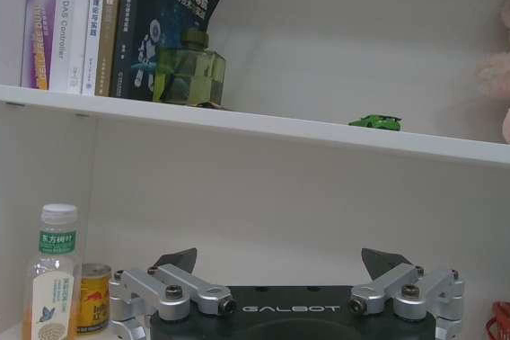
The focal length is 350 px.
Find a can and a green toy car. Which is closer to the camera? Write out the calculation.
Can: at (92, 297), depth ≈ 52.4 cm
Green toy car: at (376, 120), depth ≈ 42.0 cm
Depths: 42.0 < 52.4
Closer: green toy car
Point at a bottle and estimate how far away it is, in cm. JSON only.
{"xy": [49, 290], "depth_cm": 43.1}
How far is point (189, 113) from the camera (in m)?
0.384
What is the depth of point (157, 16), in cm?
48.6
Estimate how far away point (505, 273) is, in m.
0.569
